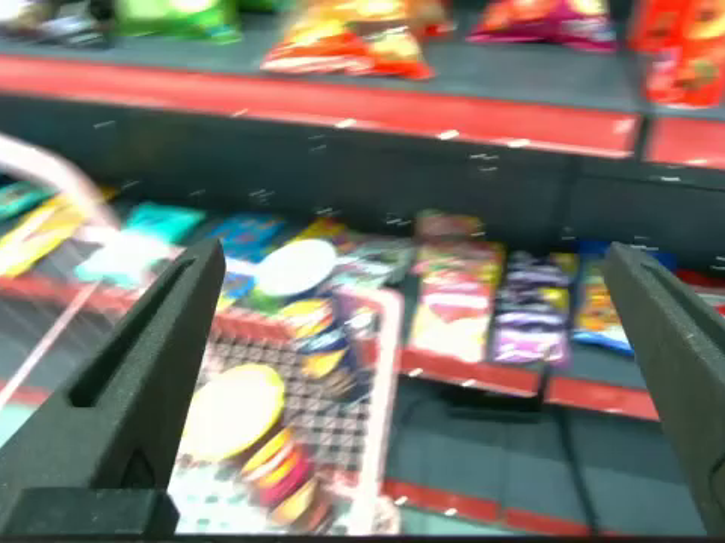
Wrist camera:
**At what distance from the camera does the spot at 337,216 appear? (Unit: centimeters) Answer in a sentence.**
The camera is separated from the spot at 337,216 by 102.1 cm.

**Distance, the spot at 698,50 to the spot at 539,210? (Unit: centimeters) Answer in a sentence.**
From the spot at 698,50 to the spot at 539,210 it is 46.9 cm.

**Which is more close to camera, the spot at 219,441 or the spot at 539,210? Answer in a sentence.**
Comparing the spot at 219,441 with the spot at 539,210, the nearer to the camera is the spot at 219,441.

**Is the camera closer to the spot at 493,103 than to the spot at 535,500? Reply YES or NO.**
YES.

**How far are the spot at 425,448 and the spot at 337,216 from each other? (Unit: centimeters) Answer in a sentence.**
Between the spot at 425,448 and the spot at 337,216, the distance is 54.7 cm.

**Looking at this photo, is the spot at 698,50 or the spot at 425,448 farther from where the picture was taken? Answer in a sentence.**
Checking the spot at 698,50 against the spot at 425,448, the farther from the camera turns out to be the spot at 425,448.

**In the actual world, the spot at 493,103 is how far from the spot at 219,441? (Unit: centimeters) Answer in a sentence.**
The real-world distance between the spot at 493,103 and the spot at 219,441 is approximately 39.1 cm.

